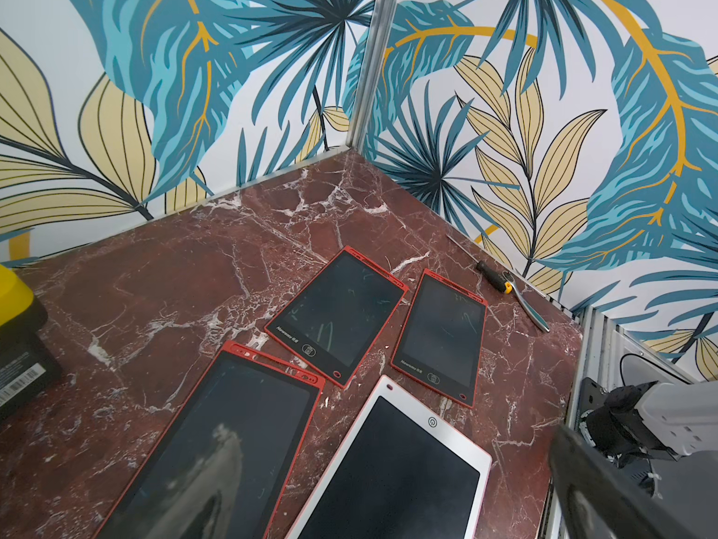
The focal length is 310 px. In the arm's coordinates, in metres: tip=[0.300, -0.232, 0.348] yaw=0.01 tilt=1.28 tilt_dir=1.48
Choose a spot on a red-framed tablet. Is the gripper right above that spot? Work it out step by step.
Red-framed tablet: pixel (331, 322)
Going straight down, the gripper lands: below the picture
Gap right in the picture ≈ 0.005 m
Gap up in the picture ≈ 0.256 m
Picture right, in the arm's axes = (cos(yaw), sin(yaw)) = (cos(0.01), sin(0.01)) = (1.000, 0.010)
Picture up, in the arm's axes = (-sin(yaw), cos(yaw)) = (-0.010, 1.000)
Move = gap right × picture right + gap up × picture up = 0.005 × (1.000, 0.010) + 0.256 × (-0.010, 1.000) = (0.002, 0.256) m
New position = tip + move = (0.300, -0.232) + (0.002, 0.256) = (0.302, 0.024) m
Length of the move = √(0.002² + 0.256²) = 0.256 m
Lined up (within 0.02 m)? 0.256 ≥ 0.02, so no
